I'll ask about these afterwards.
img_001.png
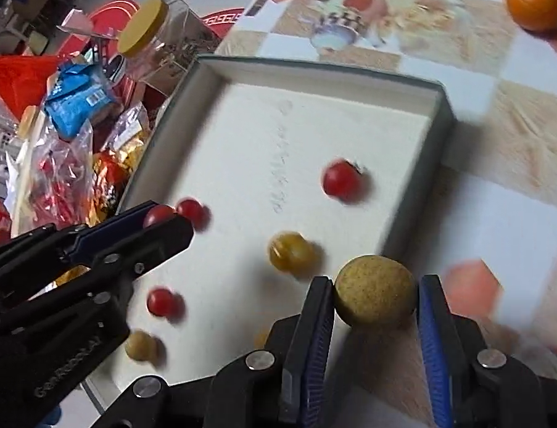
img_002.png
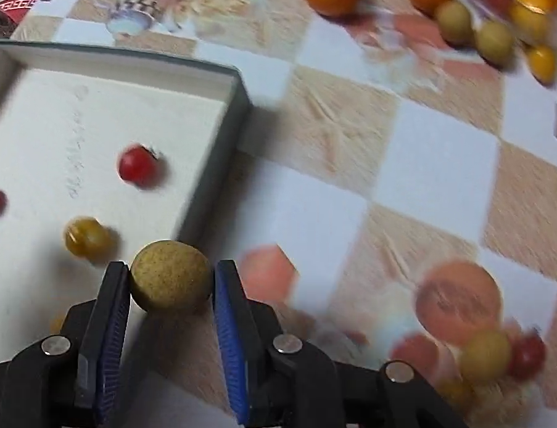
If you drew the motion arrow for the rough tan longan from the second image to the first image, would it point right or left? right
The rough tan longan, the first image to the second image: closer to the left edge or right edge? left edge
